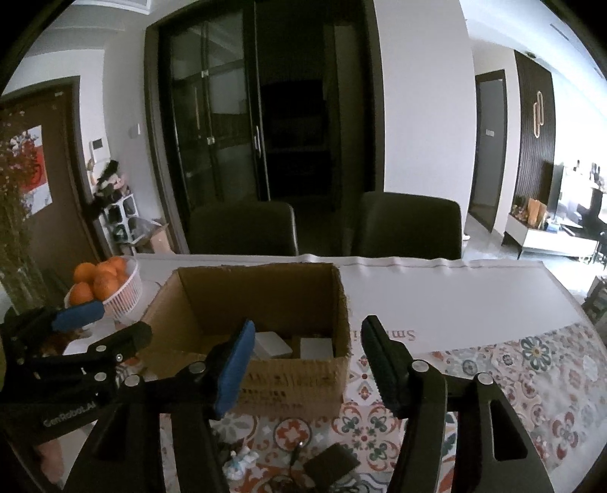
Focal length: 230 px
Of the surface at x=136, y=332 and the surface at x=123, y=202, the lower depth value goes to the surface at x=136, y=332.
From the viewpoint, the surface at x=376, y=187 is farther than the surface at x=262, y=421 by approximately 100.6 centimeters.
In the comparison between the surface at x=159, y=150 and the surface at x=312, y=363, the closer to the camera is the surface at x=312, y=363.
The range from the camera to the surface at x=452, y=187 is 118.5 centimeters.
